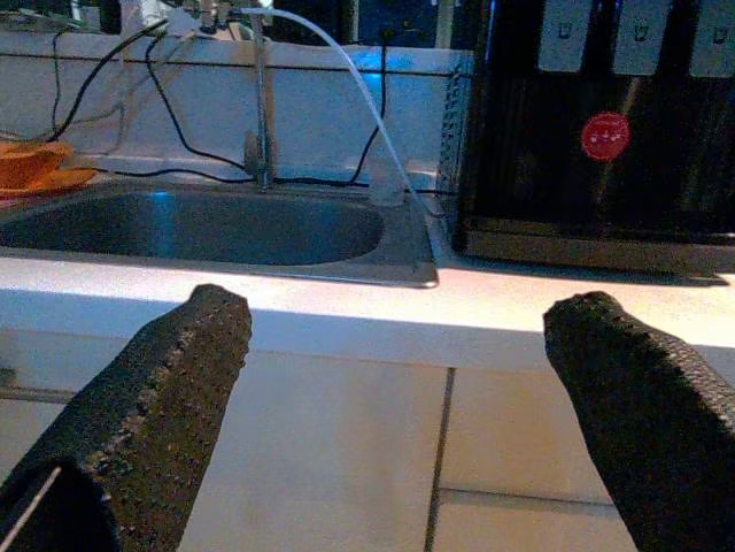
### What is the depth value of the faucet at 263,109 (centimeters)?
74.7cm.

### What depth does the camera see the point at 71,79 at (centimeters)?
77.9cm.

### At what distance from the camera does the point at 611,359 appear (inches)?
3.2in.

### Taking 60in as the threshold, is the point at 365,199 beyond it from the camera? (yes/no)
No.

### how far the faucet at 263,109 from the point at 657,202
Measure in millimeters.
576mm.

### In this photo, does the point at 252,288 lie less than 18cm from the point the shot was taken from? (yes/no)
No.

